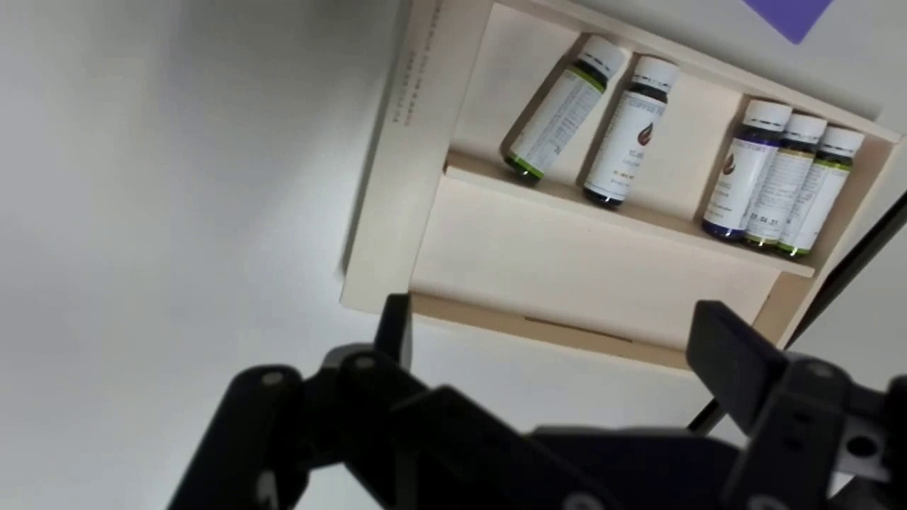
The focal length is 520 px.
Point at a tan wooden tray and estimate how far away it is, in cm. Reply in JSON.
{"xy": [386, 213], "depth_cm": 27.6}
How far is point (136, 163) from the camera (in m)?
0.28
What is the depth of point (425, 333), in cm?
33.9
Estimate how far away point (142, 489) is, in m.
0.36
